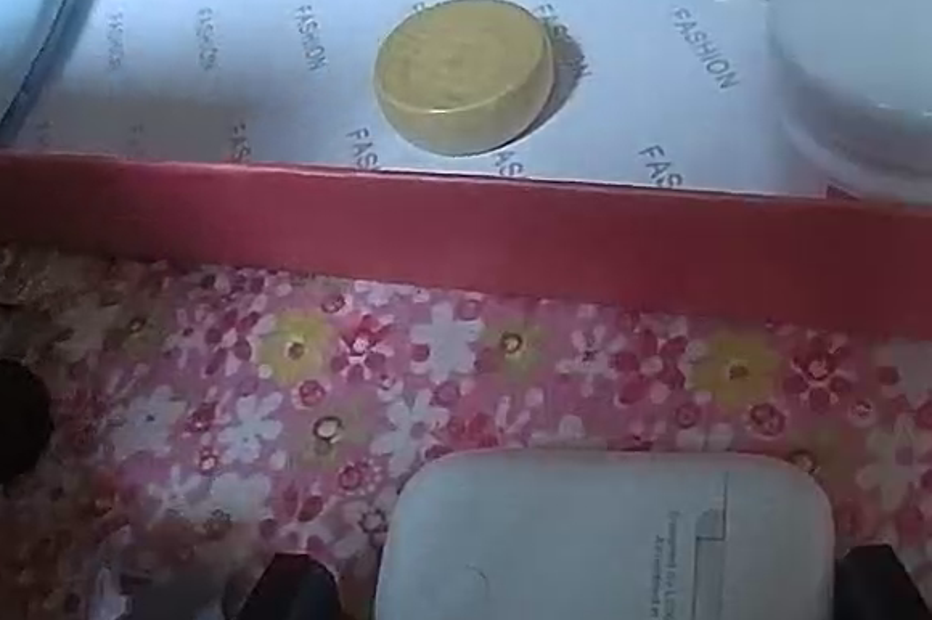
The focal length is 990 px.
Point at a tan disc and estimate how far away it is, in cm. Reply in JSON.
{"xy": [463, 79], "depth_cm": 16.4}
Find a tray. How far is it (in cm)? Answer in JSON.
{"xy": [212, 122], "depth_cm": 18.3}
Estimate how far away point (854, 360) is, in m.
0.138
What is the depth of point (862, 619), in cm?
9.8
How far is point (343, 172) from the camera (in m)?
0.129
